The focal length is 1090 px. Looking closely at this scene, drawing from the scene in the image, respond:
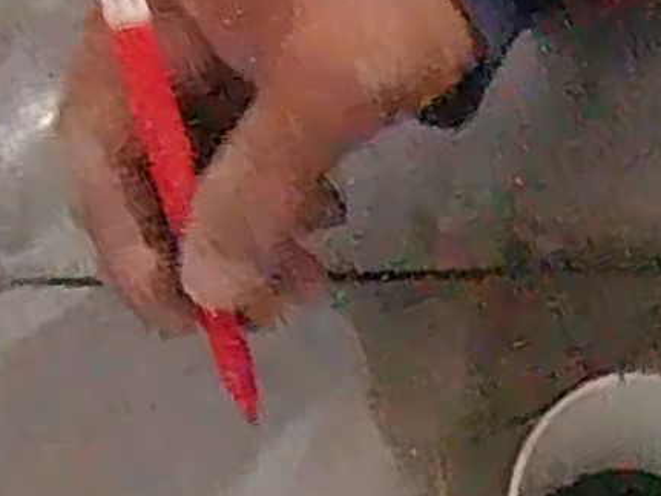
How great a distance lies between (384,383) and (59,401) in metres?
0.100

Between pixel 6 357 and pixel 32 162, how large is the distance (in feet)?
0.241

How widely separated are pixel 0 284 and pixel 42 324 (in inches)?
0.94

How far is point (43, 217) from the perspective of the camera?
1.305 ft

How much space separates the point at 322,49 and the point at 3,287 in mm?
173

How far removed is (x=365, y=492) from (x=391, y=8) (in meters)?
0.142

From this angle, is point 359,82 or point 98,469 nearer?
point 359,82

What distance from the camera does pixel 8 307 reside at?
1.263 feet

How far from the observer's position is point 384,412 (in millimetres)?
330

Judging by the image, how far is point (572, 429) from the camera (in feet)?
1.006

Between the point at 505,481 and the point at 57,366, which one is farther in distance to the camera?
the point at 57,366

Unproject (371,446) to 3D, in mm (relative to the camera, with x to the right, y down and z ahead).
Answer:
(13, 58, 327)

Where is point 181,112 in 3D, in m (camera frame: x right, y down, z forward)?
(-0.033, -0.031, 0.261)

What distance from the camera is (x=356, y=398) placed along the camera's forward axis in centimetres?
33.3

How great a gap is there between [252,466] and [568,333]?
0.099 metres

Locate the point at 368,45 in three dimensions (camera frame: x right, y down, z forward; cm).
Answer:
(0.9, -4.8, 26.2)

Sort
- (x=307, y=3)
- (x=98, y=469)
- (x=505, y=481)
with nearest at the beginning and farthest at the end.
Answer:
(x=307, y=3)
(x=505, y=481)
(x=98, y=469)

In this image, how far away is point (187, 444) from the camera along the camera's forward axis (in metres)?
0.340

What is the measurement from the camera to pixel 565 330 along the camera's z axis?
0.326m

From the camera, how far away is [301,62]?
0.262m

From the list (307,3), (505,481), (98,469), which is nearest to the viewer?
(307,3)

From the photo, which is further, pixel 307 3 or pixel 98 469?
pixel 98 469

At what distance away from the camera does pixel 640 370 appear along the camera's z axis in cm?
30.6
